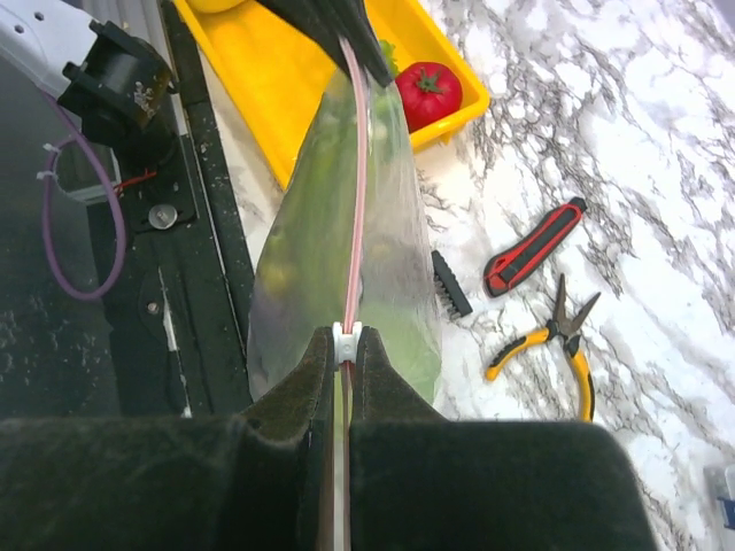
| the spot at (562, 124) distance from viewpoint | 558 millimetres. |
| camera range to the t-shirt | Not visible. |
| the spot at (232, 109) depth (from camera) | 536 millimetres. |
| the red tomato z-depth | 480 millimetres. |
